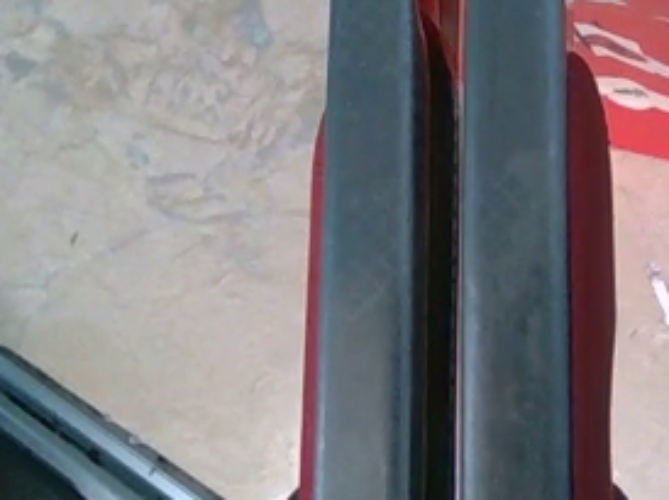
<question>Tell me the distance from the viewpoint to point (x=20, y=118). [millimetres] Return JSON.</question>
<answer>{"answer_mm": 461}</answer>
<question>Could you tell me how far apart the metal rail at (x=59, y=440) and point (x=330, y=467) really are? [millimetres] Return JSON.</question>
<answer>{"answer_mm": 393}</answer>
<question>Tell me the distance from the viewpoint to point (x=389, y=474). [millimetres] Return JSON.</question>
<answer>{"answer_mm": 72}</answer>
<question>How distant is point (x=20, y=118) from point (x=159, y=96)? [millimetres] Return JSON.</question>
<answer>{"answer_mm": 76}</answer>
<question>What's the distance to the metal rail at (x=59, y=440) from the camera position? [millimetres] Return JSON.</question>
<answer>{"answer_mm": 441}</answer>
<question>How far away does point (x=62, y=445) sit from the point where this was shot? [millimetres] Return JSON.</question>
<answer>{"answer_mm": 440}</answer>
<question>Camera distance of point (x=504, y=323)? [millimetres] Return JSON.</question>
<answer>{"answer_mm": 70}</answer>
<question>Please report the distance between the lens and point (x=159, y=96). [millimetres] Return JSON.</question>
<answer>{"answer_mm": 429}</answer>
